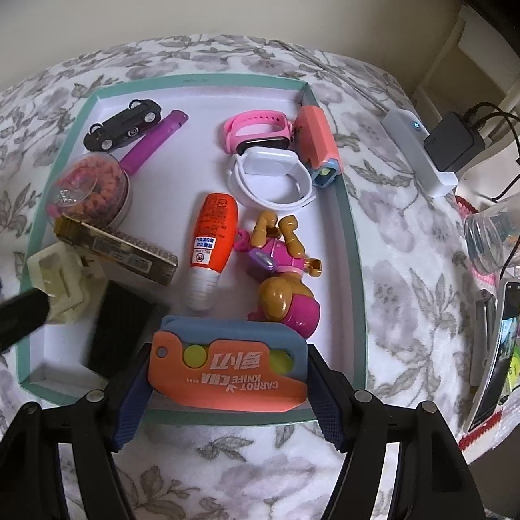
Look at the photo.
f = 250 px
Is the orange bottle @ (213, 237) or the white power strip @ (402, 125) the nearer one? the orange bottle
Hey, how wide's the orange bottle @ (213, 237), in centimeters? ~2.3 cm
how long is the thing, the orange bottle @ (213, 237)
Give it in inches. ~3.0 in
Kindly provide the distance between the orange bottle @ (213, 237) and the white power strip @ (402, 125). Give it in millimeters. ~266 mm
